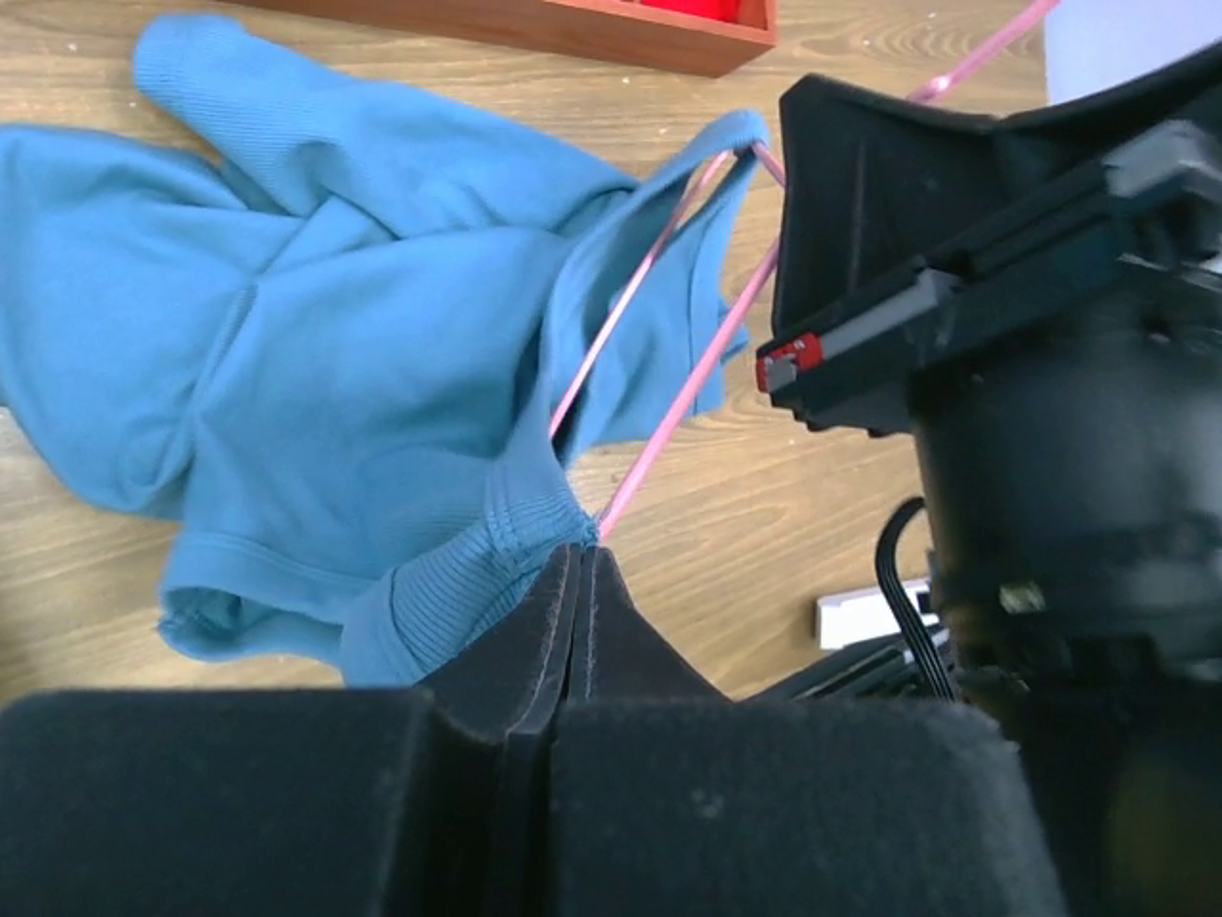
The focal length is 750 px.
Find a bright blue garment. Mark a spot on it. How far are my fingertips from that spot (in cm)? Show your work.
Where the fingertips would meet: pixel (584, 562), depth ≈ 14.9 cm
Bright blue garment: pixel (302, 348), depth ≈ 29.3 cm
Ahead = object depth - fingertip depth = 29.3 - 14.9 = 14.4 cm
Right of the fingertips ≈ -11.7 cm
Down from the fingertips ≈ -6.6 cm
Total distance = √(ahead² + right² + down²) = √(14.4² + (-11.7)² + (-6.6)²) = 19.7 cm
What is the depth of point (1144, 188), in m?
0.10
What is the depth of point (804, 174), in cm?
19.4
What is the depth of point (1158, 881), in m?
0.10
